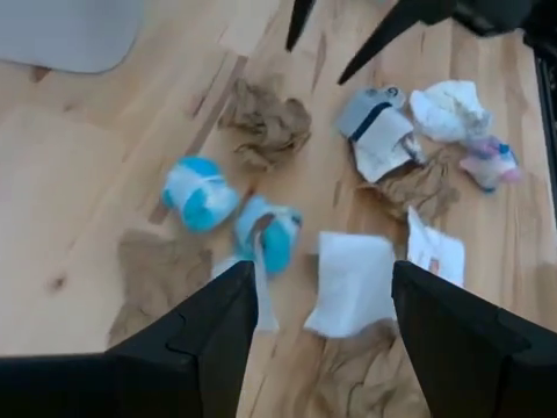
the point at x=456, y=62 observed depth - 47.5 cm
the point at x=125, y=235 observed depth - 26.1 cm
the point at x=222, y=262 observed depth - 26.9 cm
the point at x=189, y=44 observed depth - 35.9 cm
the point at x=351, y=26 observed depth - 44.7 cm
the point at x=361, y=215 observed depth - 32.2 cm
